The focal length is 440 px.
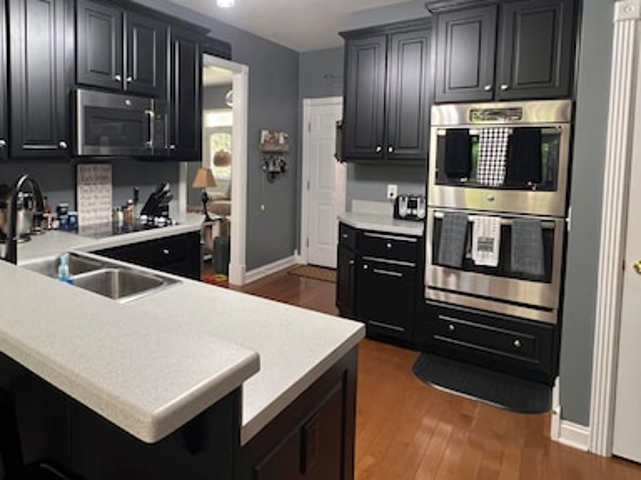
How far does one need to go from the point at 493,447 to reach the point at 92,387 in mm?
2354

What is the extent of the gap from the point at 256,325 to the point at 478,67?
8.52 feet

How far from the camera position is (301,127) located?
554cm

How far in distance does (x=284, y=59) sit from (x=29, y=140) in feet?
11.6

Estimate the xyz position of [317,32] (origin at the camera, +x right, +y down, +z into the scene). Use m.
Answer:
(-0.04, -2.23, 4.57)

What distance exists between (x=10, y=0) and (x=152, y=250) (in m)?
1.74

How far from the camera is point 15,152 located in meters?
2.20

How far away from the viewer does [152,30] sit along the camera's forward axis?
9.47 feet

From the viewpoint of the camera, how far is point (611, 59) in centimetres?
225

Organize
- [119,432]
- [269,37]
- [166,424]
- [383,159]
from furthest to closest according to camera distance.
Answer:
[269,37] → [383,159] → [119,432] → [166,424]

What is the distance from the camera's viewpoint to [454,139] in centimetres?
312

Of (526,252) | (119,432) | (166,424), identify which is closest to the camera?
(166,424)

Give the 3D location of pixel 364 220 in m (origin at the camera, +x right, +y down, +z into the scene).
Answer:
(0.33, -0.18, 3.80)

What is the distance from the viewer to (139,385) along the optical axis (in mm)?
706

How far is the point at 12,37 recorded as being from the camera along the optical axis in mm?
2056

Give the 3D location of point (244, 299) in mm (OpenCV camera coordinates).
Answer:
(-290, 209, 1635)

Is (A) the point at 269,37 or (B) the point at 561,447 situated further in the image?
(A) the point at 269,37

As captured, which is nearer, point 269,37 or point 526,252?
point 526,252

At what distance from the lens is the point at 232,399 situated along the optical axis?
2.86 feet

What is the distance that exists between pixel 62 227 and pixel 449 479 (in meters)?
2.69

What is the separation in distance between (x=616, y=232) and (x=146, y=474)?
228 centimetres

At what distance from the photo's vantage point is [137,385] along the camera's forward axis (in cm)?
71

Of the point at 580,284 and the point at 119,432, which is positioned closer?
the point at 119,432
